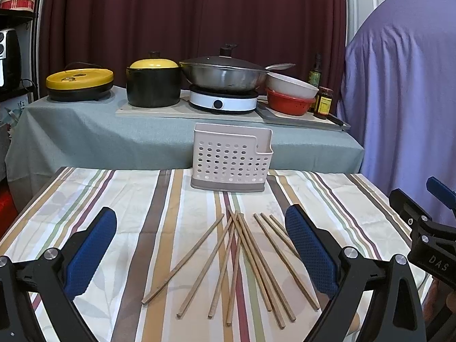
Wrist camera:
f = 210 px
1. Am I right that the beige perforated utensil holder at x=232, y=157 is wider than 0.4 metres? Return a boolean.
false
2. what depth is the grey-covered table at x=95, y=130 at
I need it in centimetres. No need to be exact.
61 centimetres
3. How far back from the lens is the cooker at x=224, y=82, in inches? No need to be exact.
25 inches
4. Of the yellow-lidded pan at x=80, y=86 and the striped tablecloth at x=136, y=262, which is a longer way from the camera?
the yellow-lidded pan
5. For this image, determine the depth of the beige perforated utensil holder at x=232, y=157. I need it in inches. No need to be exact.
18 inches
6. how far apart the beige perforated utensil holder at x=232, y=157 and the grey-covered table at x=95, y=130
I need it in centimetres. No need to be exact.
44 centimetres
